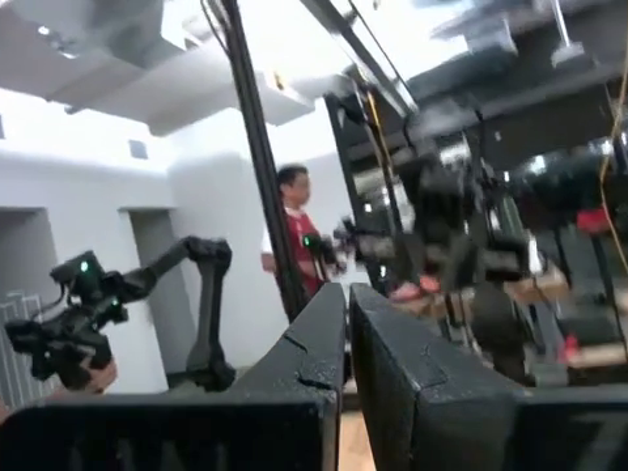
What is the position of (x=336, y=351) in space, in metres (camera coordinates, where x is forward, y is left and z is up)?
(0.070, -0.004, -0.019)

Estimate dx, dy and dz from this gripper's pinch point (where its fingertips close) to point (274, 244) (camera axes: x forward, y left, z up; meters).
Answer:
(0.731, 0.088, 0.002)

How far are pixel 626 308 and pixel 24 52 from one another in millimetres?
3376

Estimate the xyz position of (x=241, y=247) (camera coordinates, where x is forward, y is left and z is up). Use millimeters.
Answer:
(4182, 714, -120)

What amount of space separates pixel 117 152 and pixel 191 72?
4.126 feet

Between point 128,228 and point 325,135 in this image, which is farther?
point 128,228

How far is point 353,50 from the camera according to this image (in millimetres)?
2815

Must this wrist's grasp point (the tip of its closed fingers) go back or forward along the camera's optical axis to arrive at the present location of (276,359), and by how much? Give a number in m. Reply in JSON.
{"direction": "back", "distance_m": 0.042}

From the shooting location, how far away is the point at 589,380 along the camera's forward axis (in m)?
0.680

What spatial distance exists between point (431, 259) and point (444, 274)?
34mm

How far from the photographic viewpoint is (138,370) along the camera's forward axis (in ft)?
13.044

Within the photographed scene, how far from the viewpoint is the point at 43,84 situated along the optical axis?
3073 mm

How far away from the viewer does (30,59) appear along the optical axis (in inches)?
109.65

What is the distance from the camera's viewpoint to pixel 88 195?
375.8 cm

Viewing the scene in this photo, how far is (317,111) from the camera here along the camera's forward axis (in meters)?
3.657

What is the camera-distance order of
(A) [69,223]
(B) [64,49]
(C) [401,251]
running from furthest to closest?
(A) [69,223], (B) [64,49], (C) [401,251]

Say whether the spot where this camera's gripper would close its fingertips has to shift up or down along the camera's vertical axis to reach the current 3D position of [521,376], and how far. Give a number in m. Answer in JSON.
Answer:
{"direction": "down", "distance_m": 0.215}

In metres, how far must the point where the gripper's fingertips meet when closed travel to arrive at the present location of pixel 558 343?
0.838

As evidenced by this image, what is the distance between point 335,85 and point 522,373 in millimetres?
3239

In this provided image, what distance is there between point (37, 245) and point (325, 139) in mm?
2501

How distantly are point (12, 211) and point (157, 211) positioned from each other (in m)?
1.358

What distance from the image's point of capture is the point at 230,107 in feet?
13.690

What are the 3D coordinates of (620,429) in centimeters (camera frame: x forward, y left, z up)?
(3.6, -2.6, -1.6)

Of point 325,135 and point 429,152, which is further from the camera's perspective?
point 325,135

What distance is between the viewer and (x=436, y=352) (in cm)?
7.0

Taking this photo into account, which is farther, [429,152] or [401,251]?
[429,152]

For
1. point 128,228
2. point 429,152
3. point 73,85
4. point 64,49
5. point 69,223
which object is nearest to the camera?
point 429,152
